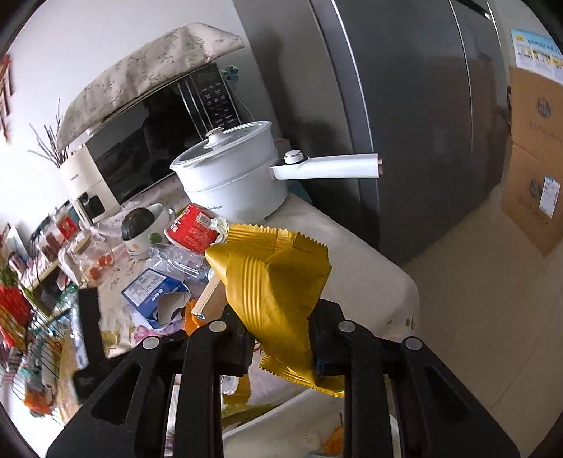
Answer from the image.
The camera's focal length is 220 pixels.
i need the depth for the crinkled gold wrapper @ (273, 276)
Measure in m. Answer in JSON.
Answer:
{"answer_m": 0.076}
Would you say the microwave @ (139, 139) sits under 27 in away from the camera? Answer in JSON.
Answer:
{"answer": true}
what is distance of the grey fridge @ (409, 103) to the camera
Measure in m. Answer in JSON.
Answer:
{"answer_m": 0.321}
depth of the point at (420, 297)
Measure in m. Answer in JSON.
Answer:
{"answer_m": 0.498}
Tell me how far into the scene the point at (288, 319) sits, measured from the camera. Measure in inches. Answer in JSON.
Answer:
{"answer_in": 2.9}
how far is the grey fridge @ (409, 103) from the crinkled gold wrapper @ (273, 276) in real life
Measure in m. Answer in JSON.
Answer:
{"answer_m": 0.432}
